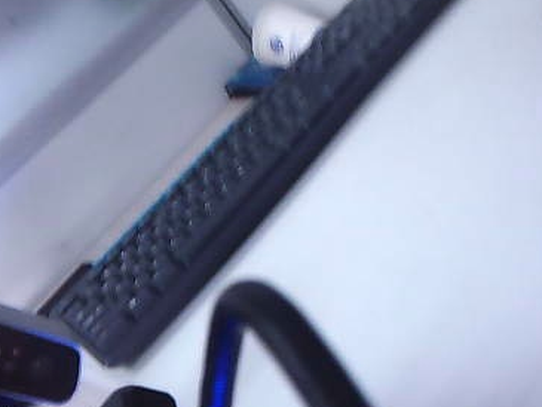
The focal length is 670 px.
- the black keyboard at 260,147 minus the tabletop at 513,222 depth: 0.21 meters
- the surface at 174,80 minus the surface at 299,226 depth: 0.42 meters
- the surface at 487,5 minus the surface at 449,109 depth: 0.09 meters
- the surface at 23,184 minus the surface at 106,327 depth: 0.32 meters
- depth at the surface at 221,152: 0.59 meters
